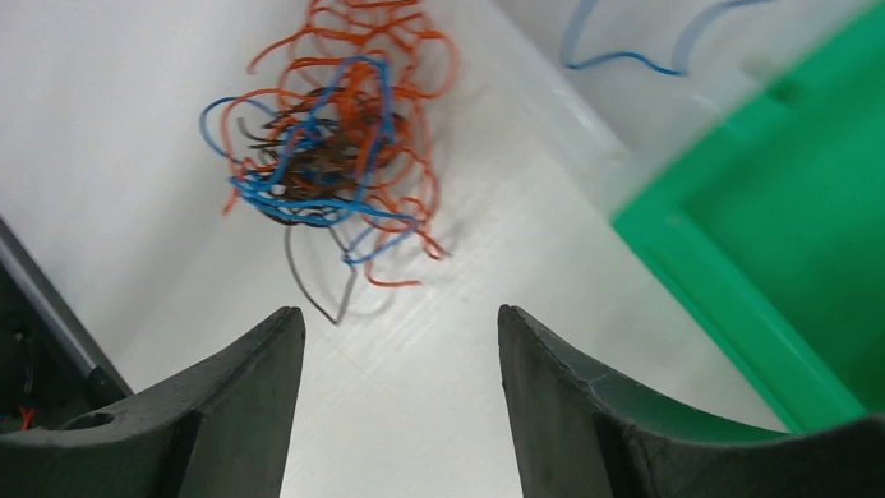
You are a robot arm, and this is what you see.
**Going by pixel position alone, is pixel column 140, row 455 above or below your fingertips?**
In the camera image, pixel column 140, row 455 is below the fingertips.

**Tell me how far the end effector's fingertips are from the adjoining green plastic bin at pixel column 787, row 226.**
Something like 0.17 m.

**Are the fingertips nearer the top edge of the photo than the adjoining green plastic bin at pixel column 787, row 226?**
No.

